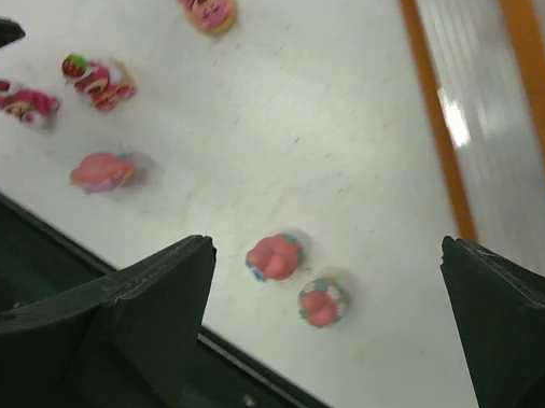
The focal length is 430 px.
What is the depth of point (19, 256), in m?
0.465
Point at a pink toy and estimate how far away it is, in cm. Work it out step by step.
Pixel: (102, 170)
Edge pixels: (100, 153), (105, 191)
Span in pixels = √((105 - 100)² + (191 - 153)²) = 38 px
True span ≈ 3.8 cm
Distance from the camera = focal length · true span / span in pixels = 430 · 3.8 / 38 = 43.0 cm
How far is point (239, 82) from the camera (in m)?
0.453
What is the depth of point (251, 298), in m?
0.435
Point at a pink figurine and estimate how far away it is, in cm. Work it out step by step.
Pixel: (31, 106)
Edge pixels: (17, 116), (28, 88)
Span in pixels = √((28 - 17)² + (116 - 88)²) = 30 px
True span ≈ 3.1 cm
Distance from the camera = focal length · true span / span in pixels = 430 · 3.1 / 30 = 44.4 cm
